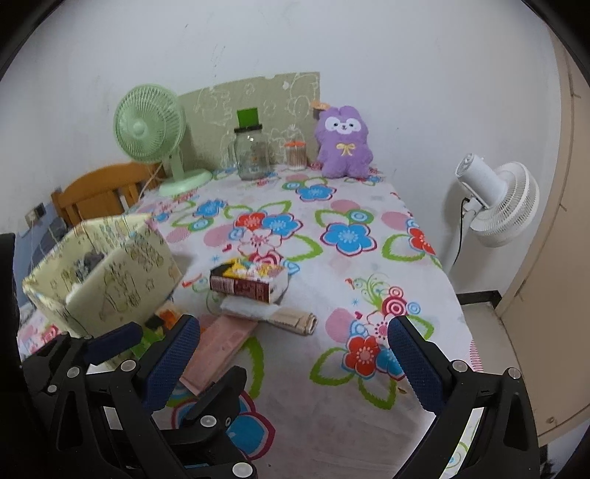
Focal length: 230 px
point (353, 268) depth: 0.270 meters
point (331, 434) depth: 0.127 meters
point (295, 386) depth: 0.164 meters
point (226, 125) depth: 0.603 meters
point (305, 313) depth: 0.200 meters
